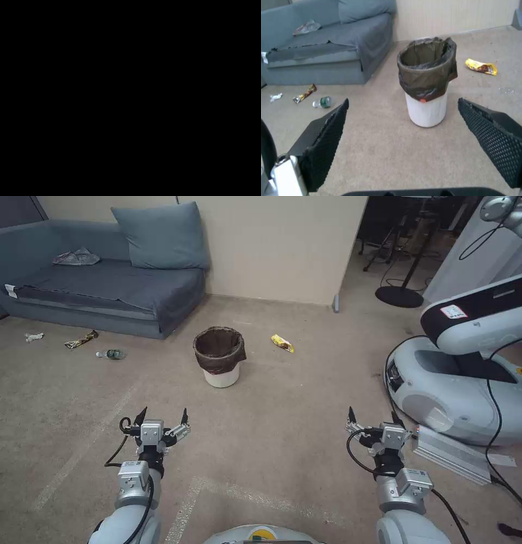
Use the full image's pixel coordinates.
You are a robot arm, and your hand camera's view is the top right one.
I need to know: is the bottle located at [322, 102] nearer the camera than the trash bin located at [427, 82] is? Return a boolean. False
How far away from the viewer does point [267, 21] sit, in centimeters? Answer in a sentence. Measured from the camera, point [267, 21] is 155.5 centimeters away.
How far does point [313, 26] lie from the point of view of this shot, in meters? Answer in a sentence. Seen from the camera, point [313, 26] lies at a depth of 1.720 meters.
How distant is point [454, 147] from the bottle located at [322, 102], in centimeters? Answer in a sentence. Between the bottle located at [322, 102] and point [454, 147], the distance is 88.4 centimeters.
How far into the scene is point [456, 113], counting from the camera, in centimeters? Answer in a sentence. The range from the camera to point [456, 113] is 68.7 centimeters.
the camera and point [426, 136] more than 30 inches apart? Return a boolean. False
